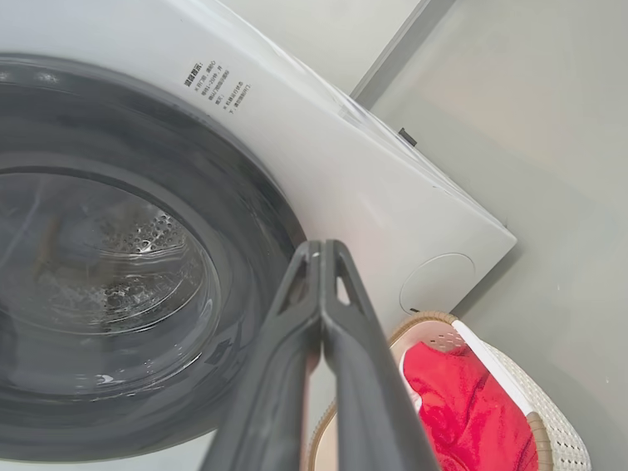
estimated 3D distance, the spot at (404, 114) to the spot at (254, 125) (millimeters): 682
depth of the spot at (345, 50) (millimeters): 966
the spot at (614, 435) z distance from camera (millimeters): 386
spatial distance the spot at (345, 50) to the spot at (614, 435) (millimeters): 897
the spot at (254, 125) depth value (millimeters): 394
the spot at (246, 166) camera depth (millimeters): 380
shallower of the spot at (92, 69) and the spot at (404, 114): spot at (92, 69)
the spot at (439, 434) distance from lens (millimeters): 431
